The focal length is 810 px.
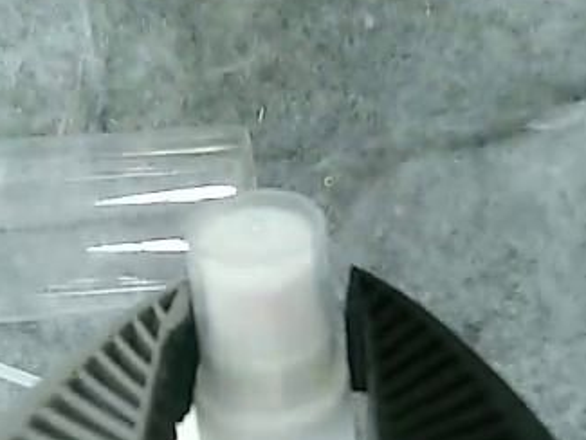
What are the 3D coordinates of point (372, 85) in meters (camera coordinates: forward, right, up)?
(0.196, 0.019, 0.032)

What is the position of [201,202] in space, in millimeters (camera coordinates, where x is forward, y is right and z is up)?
(198, -22, 4)

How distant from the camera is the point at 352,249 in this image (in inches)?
7.77

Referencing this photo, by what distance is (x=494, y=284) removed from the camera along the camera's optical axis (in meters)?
0.20

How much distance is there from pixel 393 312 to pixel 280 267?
19 millimetres

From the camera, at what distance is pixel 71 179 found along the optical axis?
20.0 cm

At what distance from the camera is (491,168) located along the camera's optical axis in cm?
19.5

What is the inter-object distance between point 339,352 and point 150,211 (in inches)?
3.27

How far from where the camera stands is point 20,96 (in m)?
0.20

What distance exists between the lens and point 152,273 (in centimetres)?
20.0

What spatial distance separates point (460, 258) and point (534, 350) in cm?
2.9

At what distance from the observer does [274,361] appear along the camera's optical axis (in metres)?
0.12

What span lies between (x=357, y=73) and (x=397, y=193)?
3.1 cm

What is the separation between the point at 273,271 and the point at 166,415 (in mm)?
25

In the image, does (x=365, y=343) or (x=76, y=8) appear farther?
(x=76, y=8)

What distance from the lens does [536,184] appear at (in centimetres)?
19.4

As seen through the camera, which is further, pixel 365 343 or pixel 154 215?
pixel 154 215

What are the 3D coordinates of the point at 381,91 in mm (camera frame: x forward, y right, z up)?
(196, 21, 31)

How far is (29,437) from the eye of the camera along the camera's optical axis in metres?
0.10

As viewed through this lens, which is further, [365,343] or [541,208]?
[541,208]
